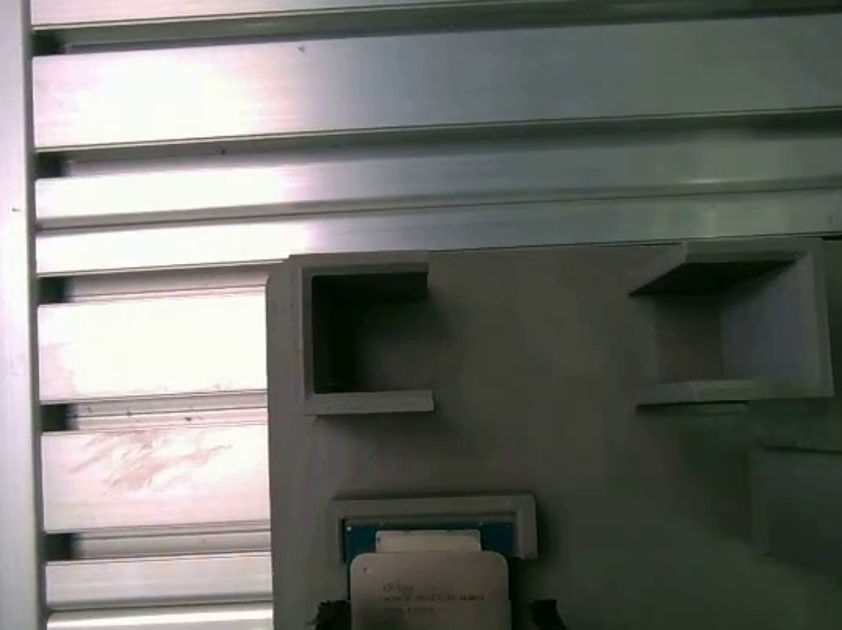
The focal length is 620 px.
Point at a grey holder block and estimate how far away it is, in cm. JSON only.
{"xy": [734, 313], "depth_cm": 17.4}
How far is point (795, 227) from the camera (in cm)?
19.2
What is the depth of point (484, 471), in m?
0.182
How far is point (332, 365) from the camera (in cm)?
17.4
